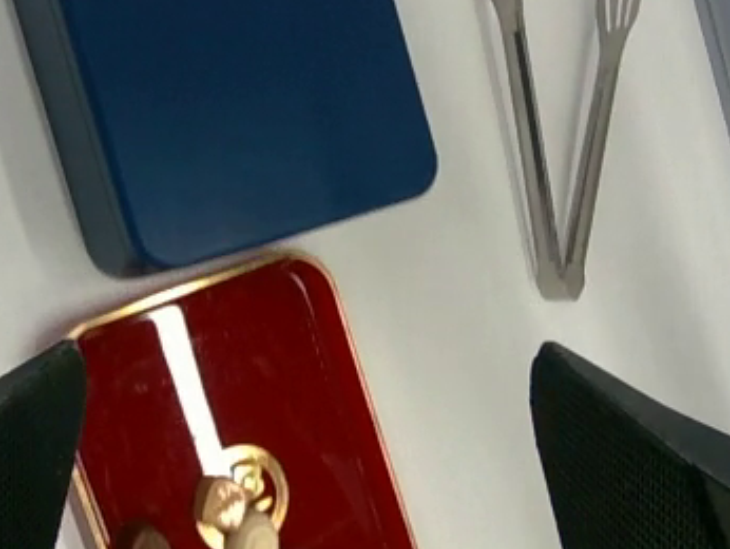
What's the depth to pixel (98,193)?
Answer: Approximately 0.37 metres.
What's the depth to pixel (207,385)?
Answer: Approximately 0.44 metres.
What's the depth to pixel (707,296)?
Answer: Approximately 0.71 metres.
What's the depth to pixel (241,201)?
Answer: Approximately 0.39 metres.
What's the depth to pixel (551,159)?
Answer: Approximately 0.61 metres.
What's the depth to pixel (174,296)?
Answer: Approximately 0.42 metres.
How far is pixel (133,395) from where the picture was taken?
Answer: Approximately 0.41 metres.
